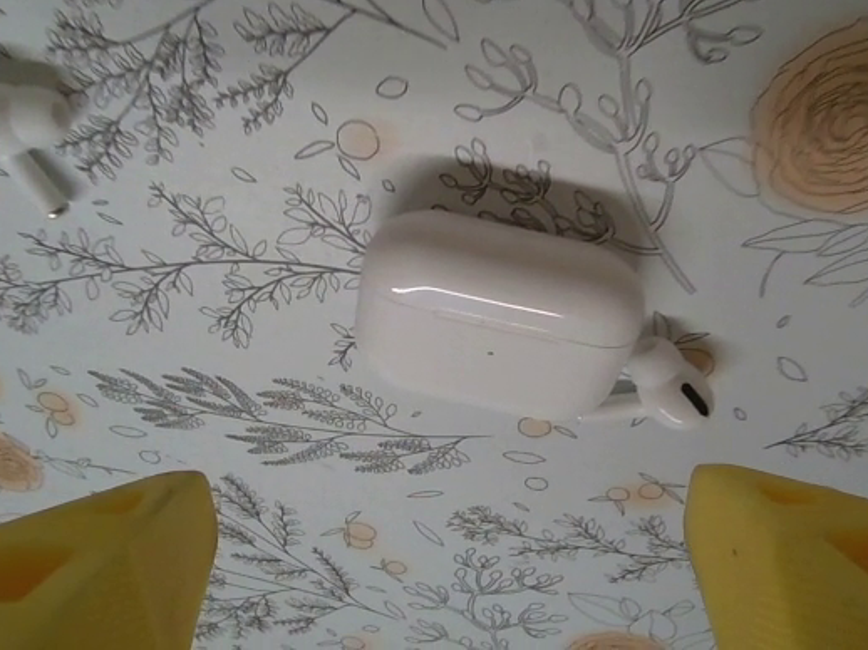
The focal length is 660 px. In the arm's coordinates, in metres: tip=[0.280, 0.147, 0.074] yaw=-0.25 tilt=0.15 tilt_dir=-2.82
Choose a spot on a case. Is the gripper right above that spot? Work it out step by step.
Case: at (500, 315)
Where the gripper would land: (473, 322)
Error right in the picture: about 0.006 m
Error up in the picture: about 0.001 m
Picture right, in the arm's axes = (cos(yaw), sin(yaw)) = (cos(-0.25), sin(-0.25)) = (0.969, -0.247)
Picture up, in the arm's axes = (-sin(yaw), cos(yaw)) = (0.247, 0.969)
Move = error right * picture right + error up * picture up = 0.006 * (0.969, -0.247) + 0.001 * (0.247, 0.969) = (0.006, -0.001) m
Goal = tip + move = (0.280, 0.147) + (0.006, -0.001) = (0.286, 0.146) m
Distance to move = sqrt(0.006^2 + (-0.001)^2) = 0.006 m
Lined up (within 0.02 m)? 0.006 < 0.02, so yes
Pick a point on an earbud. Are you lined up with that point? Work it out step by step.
Earbud: at (2, 118)
Where the gripper would land: (473, 322)
Error right in the picture: about -0.096 m
Error up in the picture: about 0.036 m
Picture right, in the arm's axes = (cos(yaw), sin(yaw)) = (cos(-0.25), sin(-0.25)) = (0.969, -0.247)
Picture up, in the arm's axes = (-sin(yaw), cos(yaw)) = (0.247, 0.969)
Move = error right * picture right + error up * picture up = -0.096 * (0.969, -0.247) + 0.036 * (0.247, 0.969) = (-0.084, 0.059) m
Goal = tip + move = (0.280, 0.147) + (-0.084, 0.059) = (0.196, 0.206) m
Distance to move = sqrt((-0.084)^2 + 0.059^2) = 0.103 m
Lined up (within 0.02 m)? 0.103 >= 0.02, so no
